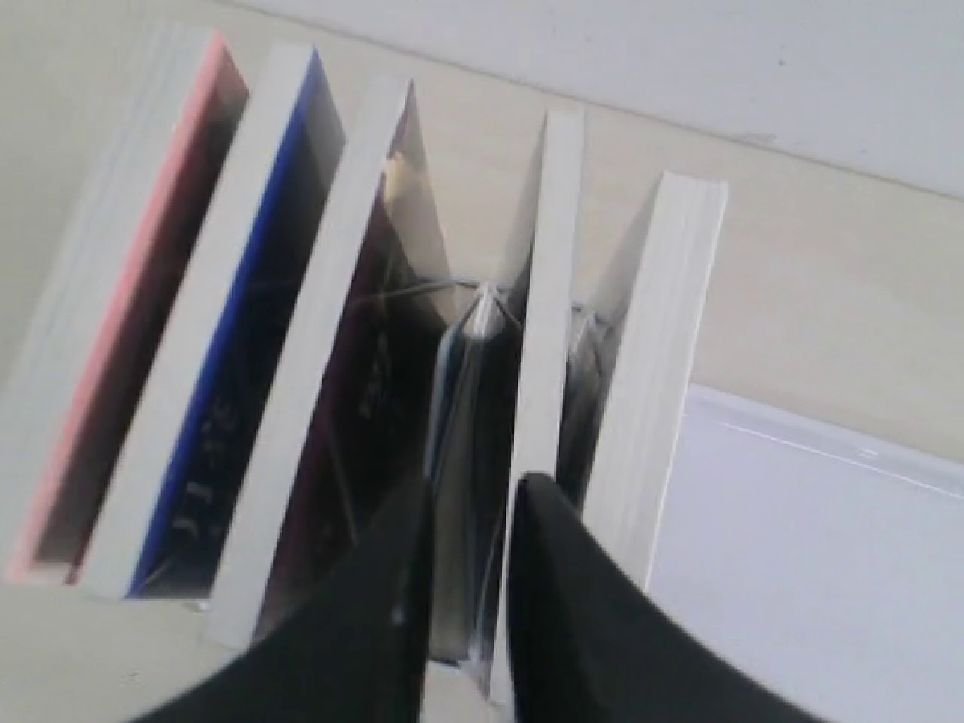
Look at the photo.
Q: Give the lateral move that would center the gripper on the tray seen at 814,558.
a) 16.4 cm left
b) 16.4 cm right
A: b)
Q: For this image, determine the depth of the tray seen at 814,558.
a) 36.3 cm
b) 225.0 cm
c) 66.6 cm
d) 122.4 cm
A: a)
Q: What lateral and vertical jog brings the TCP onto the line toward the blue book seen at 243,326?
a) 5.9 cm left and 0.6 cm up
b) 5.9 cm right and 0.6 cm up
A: a)
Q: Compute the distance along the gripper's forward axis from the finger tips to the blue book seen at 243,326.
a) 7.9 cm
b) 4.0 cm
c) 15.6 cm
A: a)
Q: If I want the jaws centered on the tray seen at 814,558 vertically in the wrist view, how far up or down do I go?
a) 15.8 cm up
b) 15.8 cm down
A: b)
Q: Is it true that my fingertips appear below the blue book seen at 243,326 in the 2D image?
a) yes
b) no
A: a)
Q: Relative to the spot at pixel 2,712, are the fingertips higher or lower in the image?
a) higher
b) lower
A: a)
